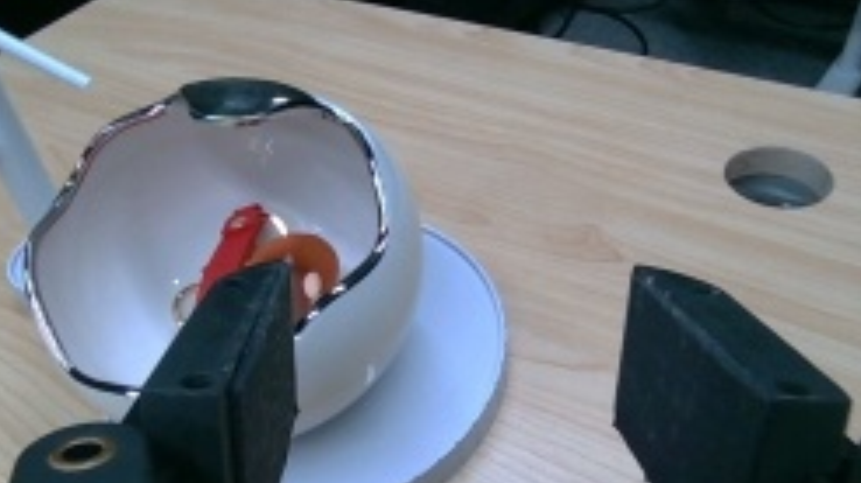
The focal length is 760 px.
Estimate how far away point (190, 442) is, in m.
0.073
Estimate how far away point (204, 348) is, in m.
0.081
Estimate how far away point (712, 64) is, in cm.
159.7
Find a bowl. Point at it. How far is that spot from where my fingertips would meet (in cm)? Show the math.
Where the fingertips would meet: at (457, 341), depth ≈ 11.2 cm
Bowl: at (236, 176), depth ≈ 32.2 cm
Ahead = object depth - fingertip depth = 32.2 - 11.2 = 21.0 cm
Right of the fingertips ≈ -7.7 cm
Down from the fingertips ≈ -5.7 cm
Distance = sqrt(ahead^2 + right^2 + down^2) = sqrt(21.0^2 + (-7.7)^2 + (-5.7)^2) = 23.1 cm
